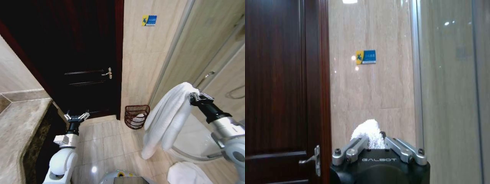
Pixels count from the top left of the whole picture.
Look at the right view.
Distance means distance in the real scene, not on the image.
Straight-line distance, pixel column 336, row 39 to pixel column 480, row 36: 66.4 cm.
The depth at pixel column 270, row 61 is 83.1 cm.
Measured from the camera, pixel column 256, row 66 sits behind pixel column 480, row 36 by 45.1 cm.
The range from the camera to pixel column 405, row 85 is 76.5 cm.
